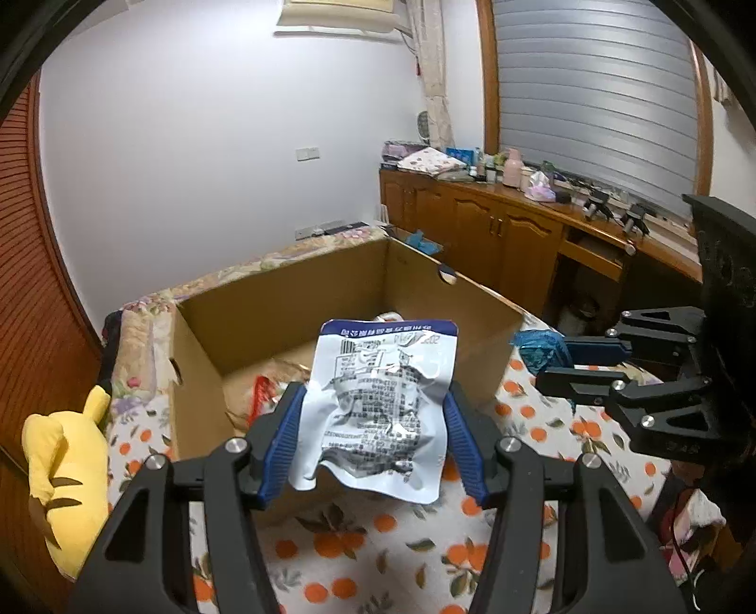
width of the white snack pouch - 6 cm
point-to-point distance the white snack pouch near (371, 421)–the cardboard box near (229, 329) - 30 cm
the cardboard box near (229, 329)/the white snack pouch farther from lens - the cardboard box
